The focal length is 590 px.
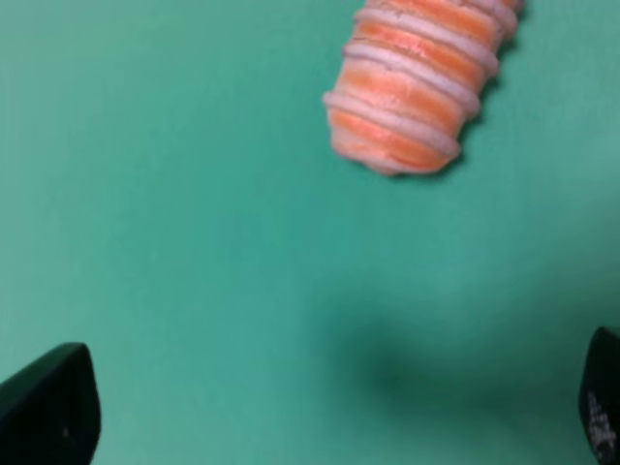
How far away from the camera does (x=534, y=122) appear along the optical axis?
27.6cm

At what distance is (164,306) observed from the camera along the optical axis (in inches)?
10.93

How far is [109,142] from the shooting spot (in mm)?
272

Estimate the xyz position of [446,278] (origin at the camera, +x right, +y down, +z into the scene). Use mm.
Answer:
(65, 23, 280)

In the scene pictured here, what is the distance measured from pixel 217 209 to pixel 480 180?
0.124m

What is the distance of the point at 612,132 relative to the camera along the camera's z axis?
0.909 ft

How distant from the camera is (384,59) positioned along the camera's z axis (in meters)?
0.242

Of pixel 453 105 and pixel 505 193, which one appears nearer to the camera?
pixel 453 105

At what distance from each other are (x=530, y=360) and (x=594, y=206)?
7.9 centimetres

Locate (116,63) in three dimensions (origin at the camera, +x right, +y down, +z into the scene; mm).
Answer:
(-87, -75, 270)

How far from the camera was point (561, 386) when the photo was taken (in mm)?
285

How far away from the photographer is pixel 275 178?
275mm

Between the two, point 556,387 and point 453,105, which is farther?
point 556,387

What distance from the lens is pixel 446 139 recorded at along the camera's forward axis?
0.245 m

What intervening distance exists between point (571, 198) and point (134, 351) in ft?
0.713

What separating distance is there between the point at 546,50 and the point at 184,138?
0.172 metres

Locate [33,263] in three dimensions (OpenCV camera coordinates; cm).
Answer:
(-12.7, 1.6, 27.5)

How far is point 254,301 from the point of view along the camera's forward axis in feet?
0.914

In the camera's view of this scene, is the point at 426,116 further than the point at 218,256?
No

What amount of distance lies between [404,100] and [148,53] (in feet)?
0.390

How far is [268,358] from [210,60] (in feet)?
0.465
